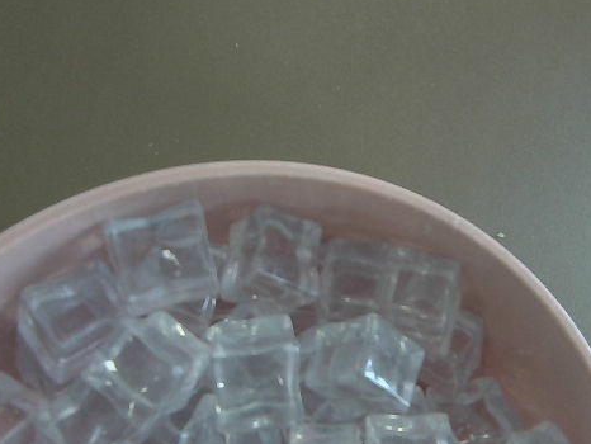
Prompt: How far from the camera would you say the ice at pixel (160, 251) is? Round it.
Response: 0.15 m.

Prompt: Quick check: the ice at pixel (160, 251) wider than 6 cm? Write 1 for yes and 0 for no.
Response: 0

